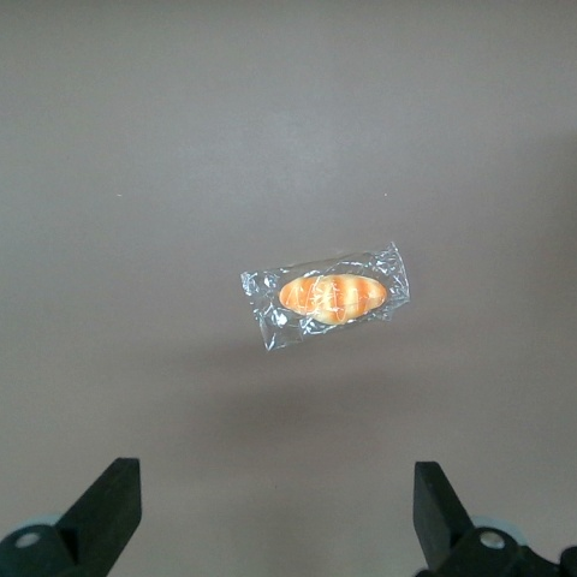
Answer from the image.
### Sideways adjustment for the orange bread roll at 335,299, in centimeters?
Right 4.9 cm

### Looking down the gripper's axis, how far ahead of the tips is the orange bread roll at 335,299, in centimeters?
42.8 cm

